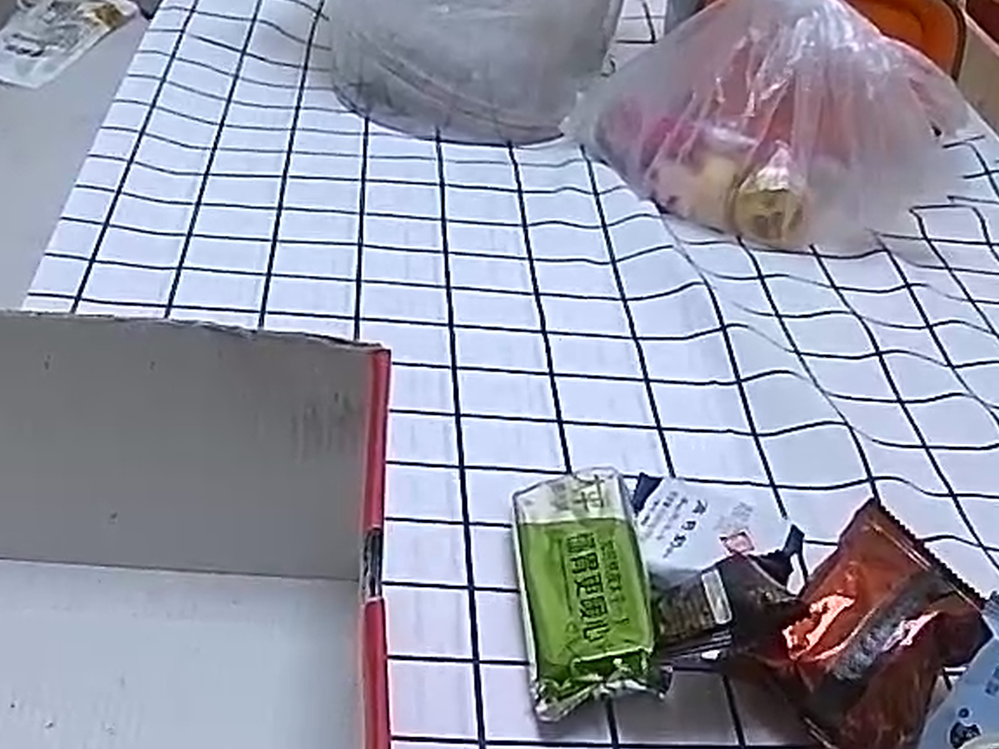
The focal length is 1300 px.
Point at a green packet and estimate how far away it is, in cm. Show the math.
Position in the image: (579, 555)
Edges: (523, 602), (647, 587)
Apparent size = sqrt((647 - 523)^2 + (602 - 587)^2) = 125 px
Real size: about 4.5 cm
Distance from the camera = focal length * real size / apparent size = 1300 * 4.5 / 125 = 46.8 cm
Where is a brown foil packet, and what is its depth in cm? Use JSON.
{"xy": [886, 626], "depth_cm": 42.7}
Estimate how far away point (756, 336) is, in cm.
63.6
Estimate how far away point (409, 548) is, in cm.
50.4
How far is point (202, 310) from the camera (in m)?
0.626
